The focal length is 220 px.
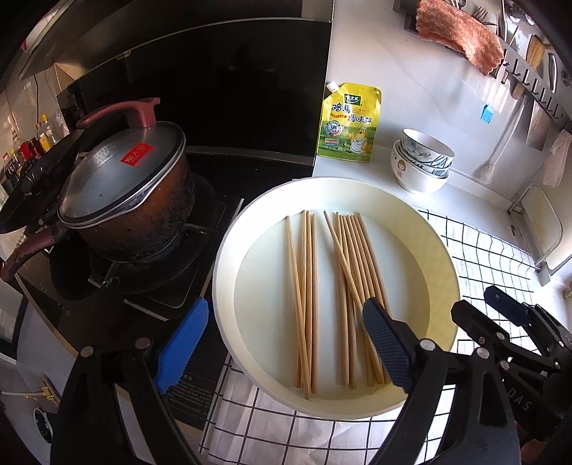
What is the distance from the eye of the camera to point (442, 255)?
23.8 centimetres

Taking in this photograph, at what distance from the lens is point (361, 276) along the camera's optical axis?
10.38 inches

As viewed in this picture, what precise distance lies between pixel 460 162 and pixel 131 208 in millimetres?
661

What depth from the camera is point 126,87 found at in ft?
1.048

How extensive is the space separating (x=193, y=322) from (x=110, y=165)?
7.88 inches

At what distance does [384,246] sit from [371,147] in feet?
0.851

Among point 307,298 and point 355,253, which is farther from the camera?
point 355,253

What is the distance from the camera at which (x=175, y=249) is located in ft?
0.869

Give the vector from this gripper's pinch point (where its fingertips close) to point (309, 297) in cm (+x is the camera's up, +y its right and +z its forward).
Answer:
(-3.1, 2.7, 11.6)

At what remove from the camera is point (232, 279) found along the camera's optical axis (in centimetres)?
24.7

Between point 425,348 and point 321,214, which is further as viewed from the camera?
point 321,214

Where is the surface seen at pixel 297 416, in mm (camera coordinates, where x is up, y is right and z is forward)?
(-196, 14, 185)

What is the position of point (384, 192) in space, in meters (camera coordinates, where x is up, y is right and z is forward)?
(0.068, 0.141, 0.283)

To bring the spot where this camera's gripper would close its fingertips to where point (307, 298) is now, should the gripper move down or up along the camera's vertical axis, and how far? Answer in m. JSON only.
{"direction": "down", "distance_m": 0.032}

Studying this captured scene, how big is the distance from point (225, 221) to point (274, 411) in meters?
0.273

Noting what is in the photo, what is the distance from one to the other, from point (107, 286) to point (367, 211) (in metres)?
0.385

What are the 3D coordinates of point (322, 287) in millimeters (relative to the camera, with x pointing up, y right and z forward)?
(-58, 45, 259)

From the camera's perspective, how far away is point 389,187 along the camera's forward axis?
0.416 meters

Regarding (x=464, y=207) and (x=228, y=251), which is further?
(x=464, y=207)

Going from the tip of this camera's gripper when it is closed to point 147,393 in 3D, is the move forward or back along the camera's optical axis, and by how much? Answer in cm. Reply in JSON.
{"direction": "back", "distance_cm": 8.5}

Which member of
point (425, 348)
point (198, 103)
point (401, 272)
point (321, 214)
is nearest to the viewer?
point (425, 348)

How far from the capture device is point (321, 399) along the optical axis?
181 mm

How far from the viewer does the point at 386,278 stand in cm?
26.8

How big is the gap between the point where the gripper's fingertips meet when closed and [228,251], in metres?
0.120

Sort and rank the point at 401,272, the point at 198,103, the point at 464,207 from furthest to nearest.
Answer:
the point at 464,207, the point at 198,103, the point at 401,272

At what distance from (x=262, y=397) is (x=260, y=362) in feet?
0.152

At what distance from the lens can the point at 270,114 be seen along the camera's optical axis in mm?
369
